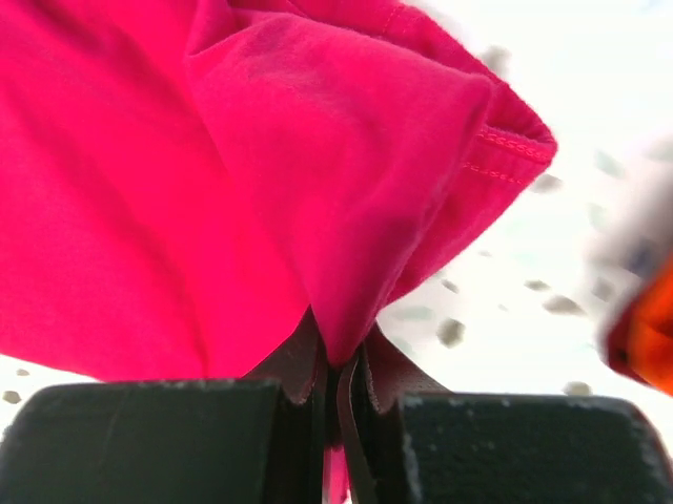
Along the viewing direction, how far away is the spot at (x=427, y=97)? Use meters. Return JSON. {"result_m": 0.119}
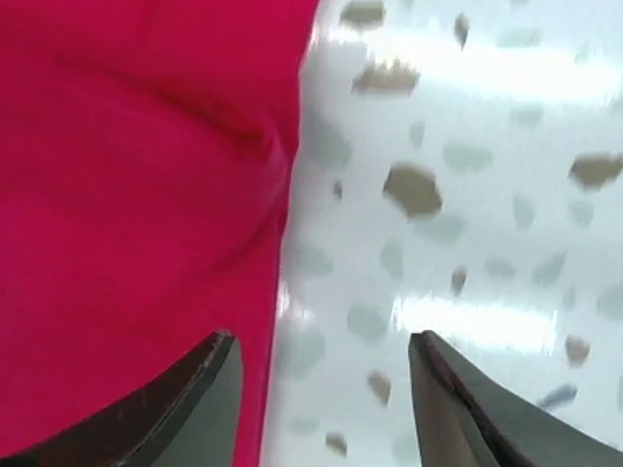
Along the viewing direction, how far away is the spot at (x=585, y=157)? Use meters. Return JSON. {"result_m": 0.215}
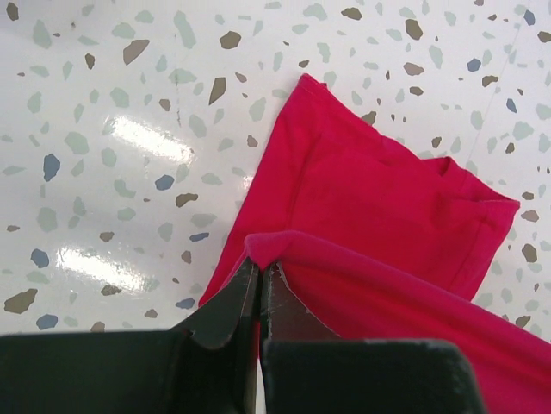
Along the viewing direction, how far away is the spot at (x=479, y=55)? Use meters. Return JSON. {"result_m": 0.328}
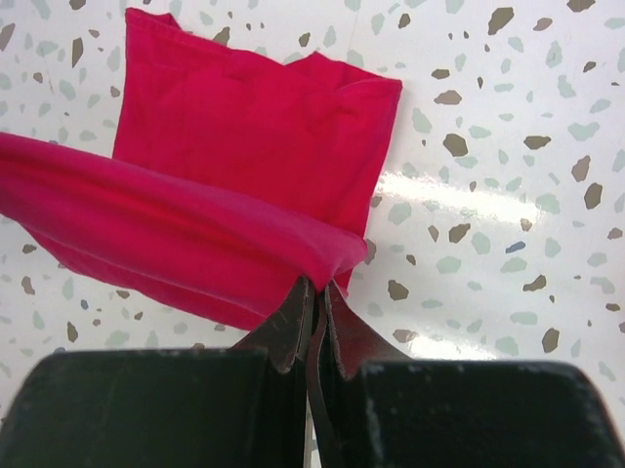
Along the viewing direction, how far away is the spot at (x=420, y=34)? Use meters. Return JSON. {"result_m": 0.307}
